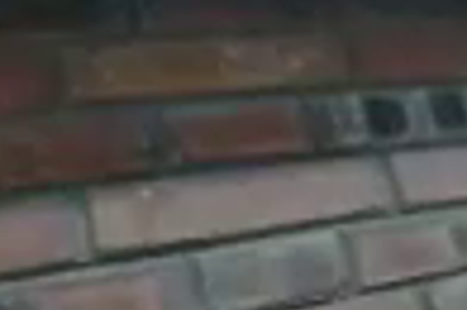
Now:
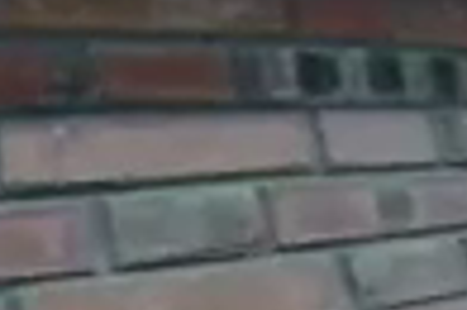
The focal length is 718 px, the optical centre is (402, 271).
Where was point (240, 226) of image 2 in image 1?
[324, 272]
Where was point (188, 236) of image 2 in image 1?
[275, 285]
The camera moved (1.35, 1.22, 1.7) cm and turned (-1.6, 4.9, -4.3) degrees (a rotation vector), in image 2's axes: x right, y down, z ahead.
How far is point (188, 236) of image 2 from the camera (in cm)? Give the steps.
Match in image 1: (275, 285)
Lens distortion: too large to triangulate
Estimated depth ≈ 49.4 cm
